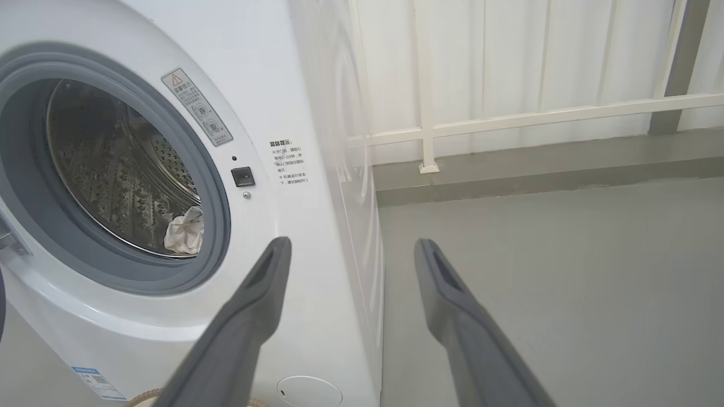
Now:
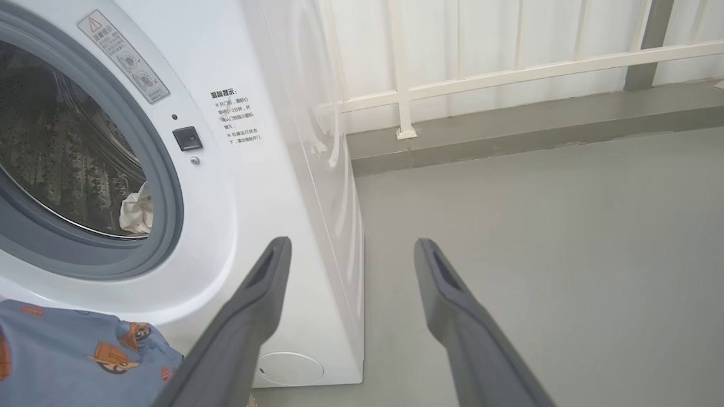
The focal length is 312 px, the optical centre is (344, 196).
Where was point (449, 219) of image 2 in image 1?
[469, 255]
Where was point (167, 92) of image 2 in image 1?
[231, 138]
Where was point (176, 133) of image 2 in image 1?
[234, 171]
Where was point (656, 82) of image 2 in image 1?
[682, 127]
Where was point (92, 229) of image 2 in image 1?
[141, 248]
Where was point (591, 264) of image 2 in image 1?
[612, 310]
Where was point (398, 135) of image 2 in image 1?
[421, 170]
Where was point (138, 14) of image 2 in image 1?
[217, 77]
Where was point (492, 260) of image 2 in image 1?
[512, 299]
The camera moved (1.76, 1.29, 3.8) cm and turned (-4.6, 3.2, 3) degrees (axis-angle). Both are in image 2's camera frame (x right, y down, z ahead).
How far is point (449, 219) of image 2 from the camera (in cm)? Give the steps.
Match in image 1: (469, 255)
Lens distortion: small
Without the rotation = (469, 255) rotated by (4.6, -3.2, -3) degrees = (450, 223)
Parallax in y = 223 − 219 = 4 px, too small to triangulate
Estimated depth ≈ 78.8 cm
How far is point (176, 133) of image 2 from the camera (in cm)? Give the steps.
Match in image 1: (234, 171)
Lens distortion: small
Without the rotation = (234, 171) rotated by (4.6, -3.2, -3) degrees = (211, 151)
Parallax in x = 211 − 176 = 35 px
Pixels from centre = 211 − 344 = -133 px
Depth = (focal length × move right − pixels from centre × move ahead) / parallax = (312 × 1.76 − (-133) × 3.8) / 35 = (549.12 − (-505.4)) / 35 = 1054.52 / 35 = 30.1 cm
